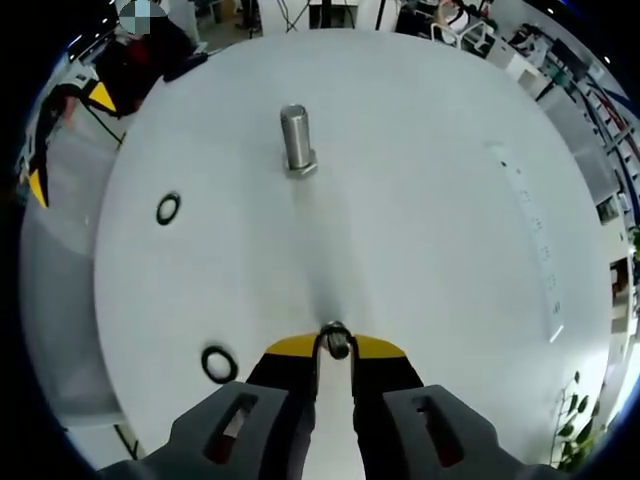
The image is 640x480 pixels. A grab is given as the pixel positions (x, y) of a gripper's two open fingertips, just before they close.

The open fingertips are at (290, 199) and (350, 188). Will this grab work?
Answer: No

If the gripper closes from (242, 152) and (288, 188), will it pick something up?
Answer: No

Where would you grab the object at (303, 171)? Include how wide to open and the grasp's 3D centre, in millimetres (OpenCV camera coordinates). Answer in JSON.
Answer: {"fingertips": [[271, 146], [323, 139]], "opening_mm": 41, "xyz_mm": [-23, -79, 150]}

